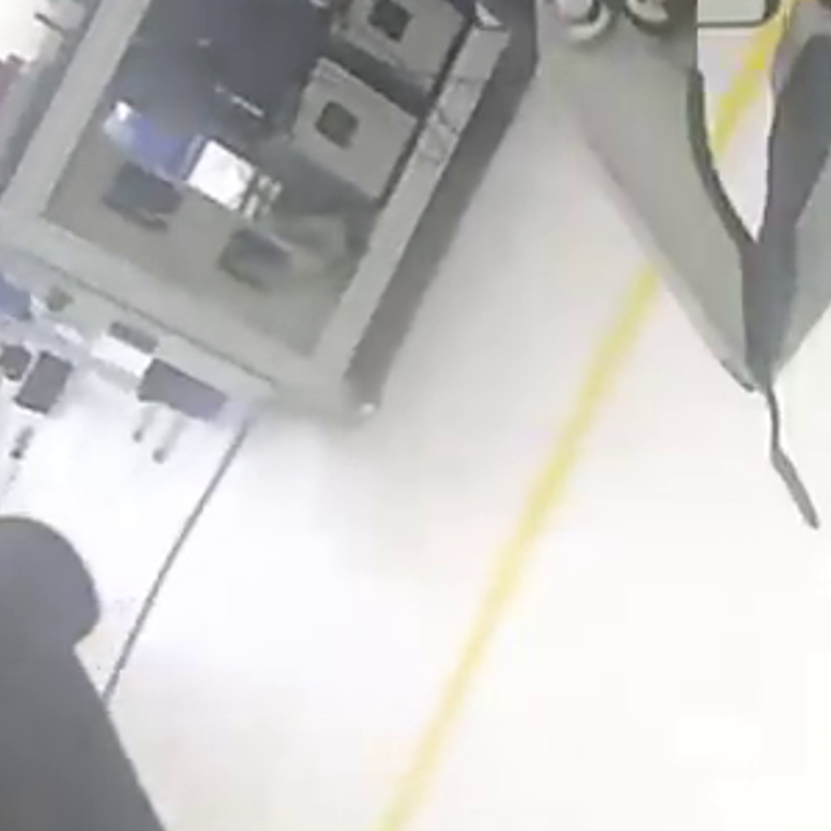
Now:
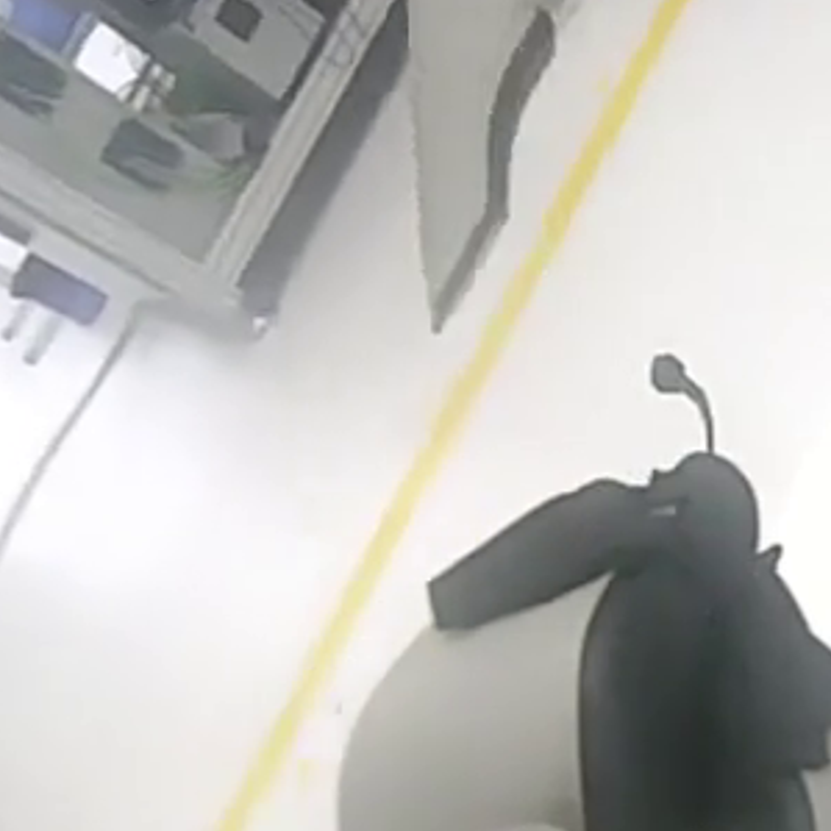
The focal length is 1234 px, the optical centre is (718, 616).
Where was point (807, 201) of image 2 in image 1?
out of view
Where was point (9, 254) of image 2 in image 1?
[136, 361]
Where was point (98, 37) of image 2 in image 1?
[210, 155]
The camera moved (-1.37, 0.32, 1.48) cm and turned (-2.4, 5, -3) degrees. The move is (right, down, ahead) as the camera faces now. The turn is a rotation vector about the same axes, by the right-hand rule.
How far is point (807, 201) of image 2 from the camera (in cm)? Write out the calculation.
Match in image 1: out of view, so can't triangulate
Estimated depth: about 166.4 cm
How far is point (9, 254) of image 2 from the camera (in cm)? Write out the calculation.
Match in image 1: (136, 361)
Lens distortion: small
With the camera's turn undone = (136, 361) rotated by (2.4, -5, 3) degrees = (8, 258)
Parallax in y = 258 - 254 = 4 px, too small to triangulate
Estimated depth: about 393.0 cm
